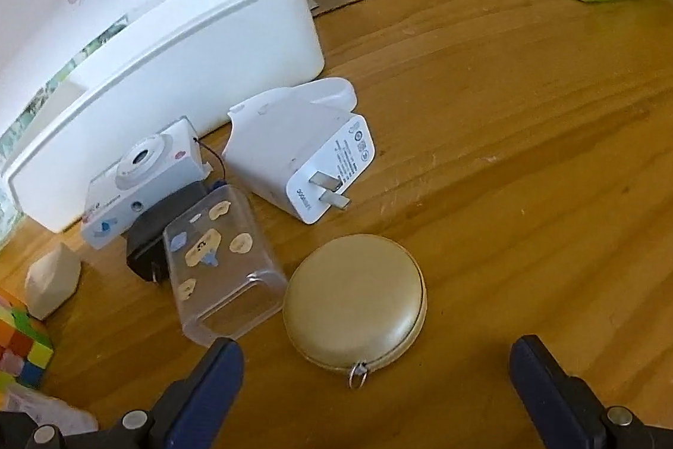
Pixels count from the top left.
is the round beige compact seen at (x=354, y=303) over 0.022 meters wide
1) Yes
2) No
1
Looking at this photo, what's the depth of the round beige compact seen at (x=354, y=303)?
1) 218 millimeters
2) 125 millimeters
2
